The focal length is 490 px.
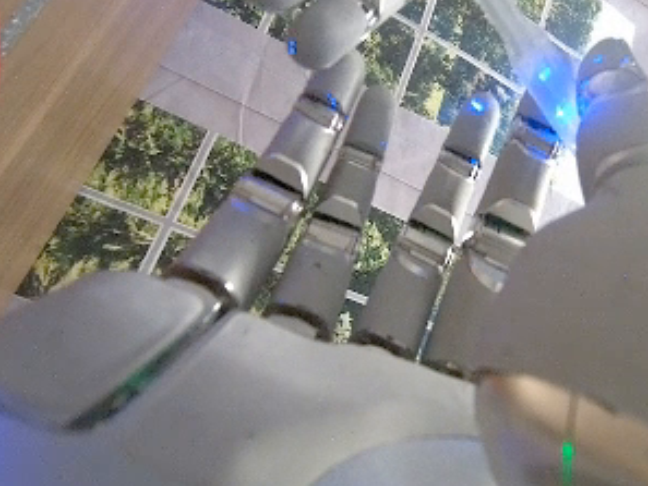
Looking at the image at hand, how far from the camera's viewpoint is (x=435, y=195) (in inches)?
5.52

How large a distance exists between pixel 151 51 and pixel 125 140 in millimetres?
98

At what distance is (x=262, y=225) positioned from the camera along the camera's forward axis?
0.118 m

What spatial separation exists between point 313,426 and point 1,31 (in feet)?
1.203

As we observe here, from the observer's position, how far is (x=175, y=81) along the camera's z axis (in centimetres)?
65.1

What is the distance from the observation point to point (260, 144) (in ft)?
2.141

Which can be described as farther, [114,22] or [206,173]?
[206,173]

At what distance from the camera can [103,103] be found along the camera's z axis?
549 mm

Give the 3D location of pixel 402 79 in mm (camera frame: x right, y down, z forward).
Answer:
(119, -225, 712)

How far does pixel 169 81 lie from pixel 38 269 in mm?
236

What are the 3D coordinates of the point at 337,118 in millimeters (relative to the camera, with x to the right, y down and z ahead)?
(5, -33, 141)

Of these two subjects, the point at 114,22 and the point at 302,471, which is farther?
the point at 114,22

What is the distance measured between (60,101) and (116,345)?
447 mm

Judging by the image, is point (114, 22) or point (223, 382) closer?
point (223, 382)

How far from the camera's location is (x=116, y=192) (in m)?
0.611

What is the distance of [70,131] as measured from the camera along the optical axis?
20.05 inches

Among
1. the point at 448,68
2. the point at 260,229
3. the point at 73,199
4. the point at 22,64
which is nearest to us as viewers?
the point at 260,229

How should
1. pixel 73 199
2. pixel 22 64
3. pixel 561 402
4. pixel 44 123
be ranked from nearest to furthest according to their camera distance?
pixel 561 402 < pixel 22 64 < pixel 44 123 < pixel 73 199

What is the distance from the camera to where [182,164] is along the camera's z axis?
2.069 ft

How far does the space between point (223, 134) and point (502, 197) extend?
0.557 metres

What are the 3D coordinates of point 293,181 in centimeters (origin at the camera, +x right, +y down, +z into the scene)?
(-0.6, -1.4, 12.7)

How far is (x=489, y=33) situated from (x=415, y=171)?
27.7cm

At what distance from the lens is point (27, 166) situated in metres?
0.466
